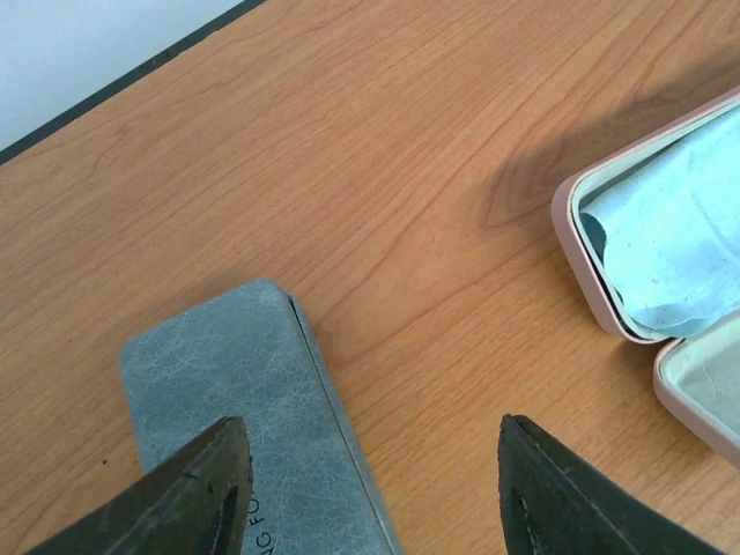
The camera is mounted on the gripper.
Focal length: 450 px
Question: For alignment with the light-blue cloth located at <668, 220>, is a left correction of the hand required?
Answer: Nope

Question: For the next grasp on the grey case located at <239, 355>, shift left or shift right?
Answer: Left, as far as I can tell.

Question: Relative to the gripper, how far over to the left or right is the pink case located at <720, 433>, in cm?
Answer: Looks like 11.2 centimetres to the right.

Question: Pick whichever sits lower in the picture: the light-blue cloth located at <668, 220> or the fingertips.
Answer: In the picture, the fingertips appear lower than the light-blue cloth located at <668, 220>.

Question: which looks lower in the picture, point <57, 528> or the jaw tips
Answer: In the picture, point <57, 528> appears lower than the jaw tips.

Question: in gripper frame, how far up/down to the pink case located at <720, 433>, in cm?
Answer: It's 3.3 centimetres down in the gripper's frame.

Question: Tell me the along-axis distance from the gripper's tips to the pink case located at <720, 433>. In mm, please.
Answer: The pink case located at <720, 433>: 39 millimetres.

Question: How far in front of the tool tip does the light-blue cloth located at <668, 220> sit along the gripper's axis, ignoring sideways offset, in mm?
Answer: 96 millimetres forward.

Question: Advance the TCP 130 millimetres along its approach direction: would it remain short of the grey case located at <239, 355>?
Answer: Nope

